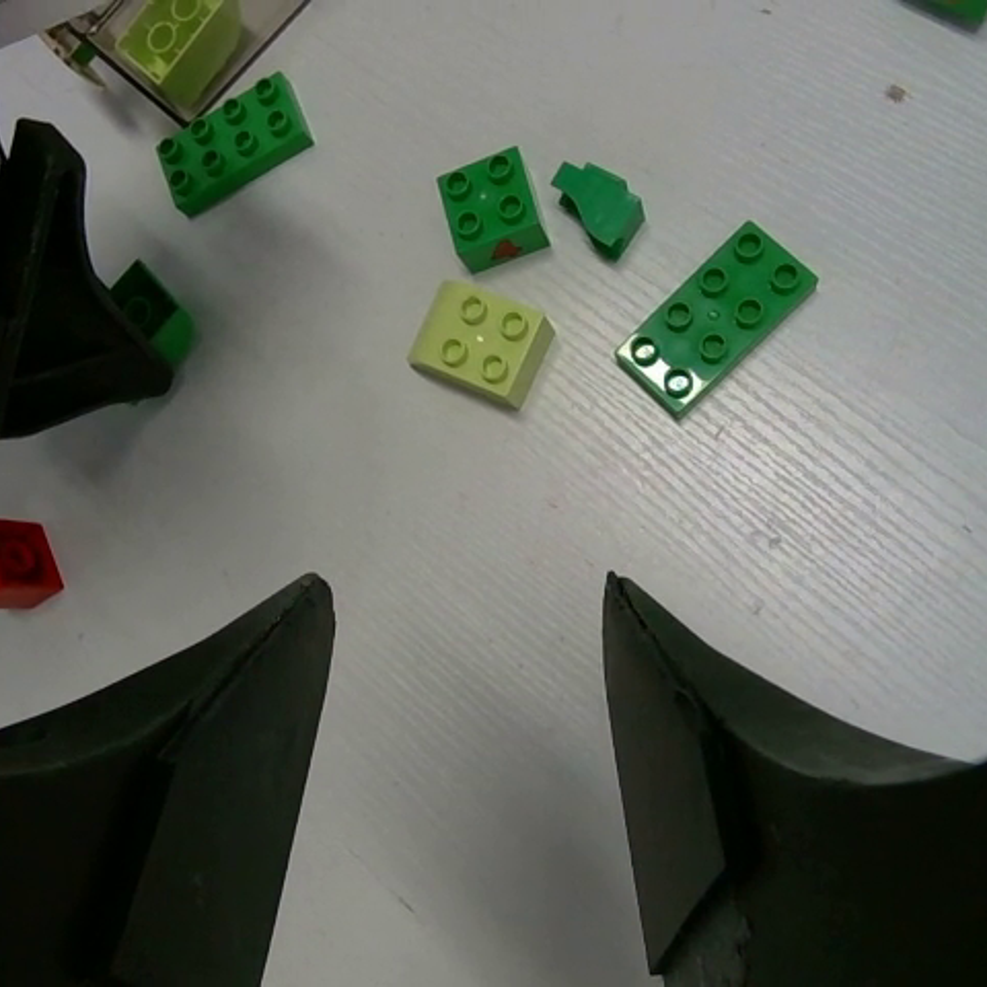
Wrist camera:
### Going left to right through the image, is the green brick at 753,282 the first of the yellow-green lego at 484,340 and the green brick at 753,282 you would count?
no

### If this photo were rotated 90 degrees clockwise, would the red lego at 3,564 be above or below the yellow-green lego at 484,340?
above

### Were the red lego at 3,564 dragged directly toward the gripper, would it drift right or left in this view?
right

